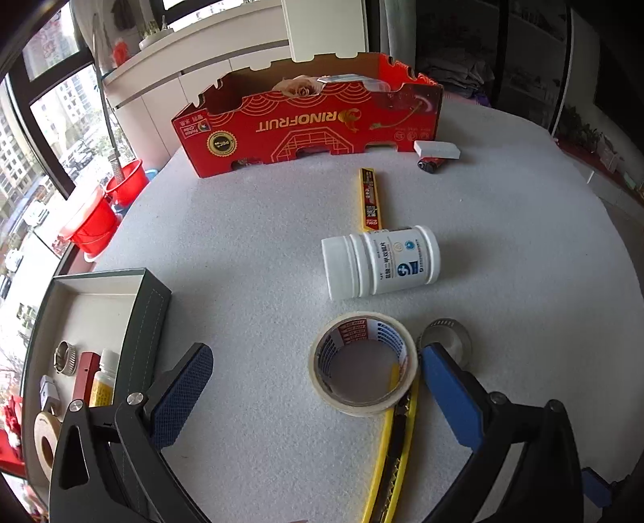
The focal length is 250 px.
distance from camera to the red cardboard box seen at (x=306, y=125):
219 mm
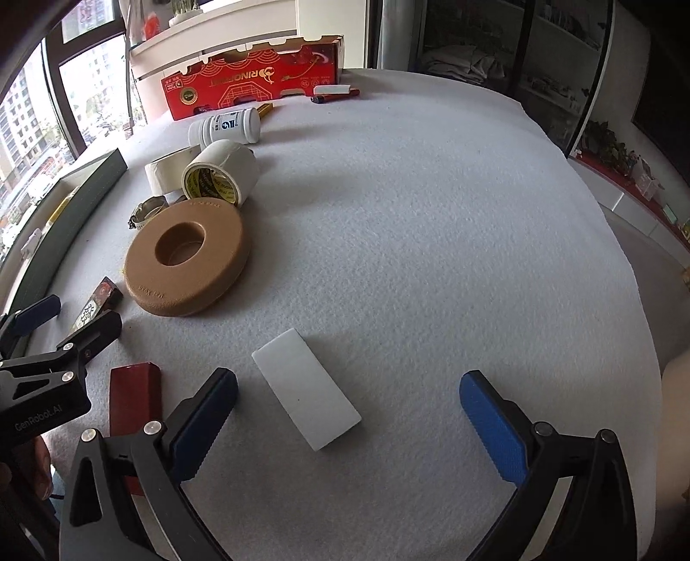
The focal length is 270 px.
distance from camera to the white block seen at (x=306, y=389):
106 mm
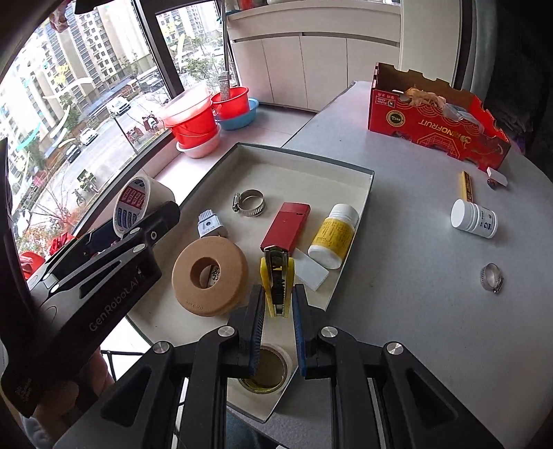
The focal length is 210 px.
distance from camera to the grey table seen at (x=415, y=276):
195 mm
